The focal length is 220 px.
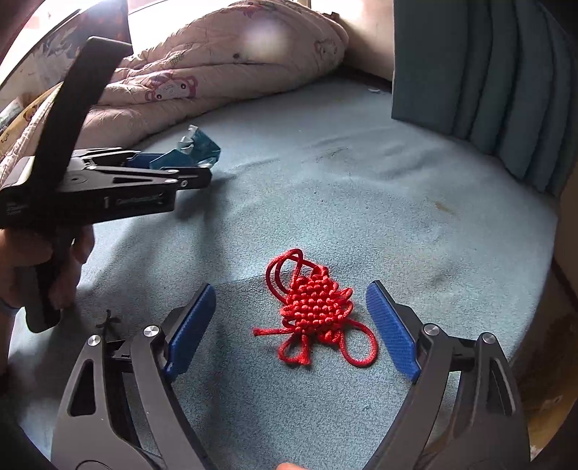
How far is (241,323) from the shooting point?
0.119m

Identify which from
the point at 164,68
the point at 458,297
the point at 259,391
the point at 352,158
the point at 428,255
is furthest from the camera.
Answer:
the point at 164,68

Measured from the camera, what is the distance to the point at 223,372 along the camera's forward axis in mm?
99

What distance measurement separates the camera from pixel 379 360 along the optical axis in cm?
9.7

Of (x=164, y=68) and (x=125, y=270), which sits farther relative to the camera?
(x=164, y=68)

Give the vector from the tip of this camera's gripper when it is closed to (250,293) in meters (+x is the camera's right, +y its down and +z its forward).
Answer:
(-0.025, 0.003, 0.002)

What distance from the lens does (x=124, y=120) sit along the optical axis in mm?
285

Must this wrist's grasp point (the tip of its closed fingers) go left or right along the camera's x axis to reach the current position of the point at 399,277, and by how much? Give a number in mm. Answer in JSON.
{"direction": "right", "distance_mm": 69}

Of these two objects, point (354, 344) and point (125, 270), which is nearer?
point (354, 344)

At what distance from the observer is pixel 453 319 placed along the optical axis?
0.104m

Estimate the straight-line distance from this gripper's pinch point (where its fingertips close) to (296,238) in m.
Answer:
0.042

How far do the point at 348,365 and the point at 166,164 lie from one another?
208 mm

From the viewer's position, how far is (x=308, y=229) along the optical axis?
16.4 centimetres

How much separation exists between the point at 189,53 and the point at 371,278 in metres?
0.480

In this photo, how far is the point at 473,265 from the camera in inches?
4.94

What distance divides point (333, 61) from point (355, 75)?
0.368ft

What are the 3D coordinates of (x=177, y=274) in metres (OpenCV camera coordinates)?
(-0.081, 0.033, 0.144)

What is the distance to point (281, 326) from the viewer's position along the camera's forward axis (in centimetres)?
11.7

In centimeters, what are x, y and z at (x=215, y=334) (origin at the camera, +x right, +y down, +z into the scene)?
(-4.3, 6.1, 11.4)

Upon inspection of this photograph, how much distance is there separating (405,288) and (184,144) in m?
0.222

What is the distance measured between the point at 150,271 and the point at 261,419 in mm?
131

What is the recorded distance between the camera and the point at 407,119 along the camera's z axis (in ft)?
0.973

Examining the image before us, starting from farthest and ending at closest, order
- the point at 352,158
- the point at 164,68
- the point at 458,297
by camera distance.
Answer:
the point at 164,68, the point at 352,158, the point at 458,297

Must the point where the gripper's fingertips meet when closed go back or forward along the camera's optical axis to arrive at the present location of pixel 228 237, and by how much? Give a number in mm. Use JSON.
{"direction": "forward", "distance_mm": 35}

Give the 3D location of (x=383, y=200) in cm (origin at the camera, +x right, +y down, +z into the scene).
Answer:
(8.0, -2.5, 17.8)

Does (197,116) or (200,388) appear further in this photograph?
(197,116)
